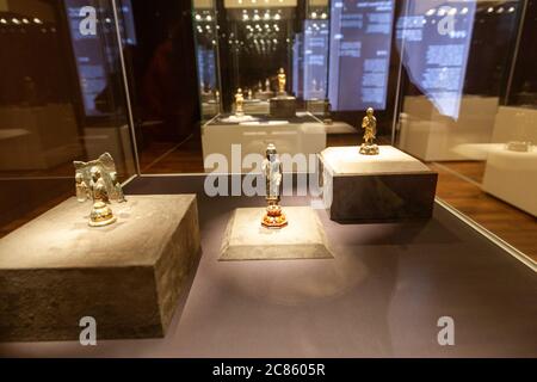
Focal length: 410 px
Q: Find the distance between the gold statue on pedestal located at (273, 190) and the camera. [cm] Roughly is fine.
A: 77
Q: Find the distance between pixel (349, 324) and the camera. [cm] Roughly is fine.
A: 56
Q: Find the distance between the stone pedestal located at (375, 185) and the camera. [cm] Roughly is fine.
A: 83
Q: Find the distance between pixel (135, 325) and the camera. [cm] Roughly is fine.
A: 54
Q: Find the distance between pixel (489, 305) and the camera. [cm] Roughly is fine.
A: 60
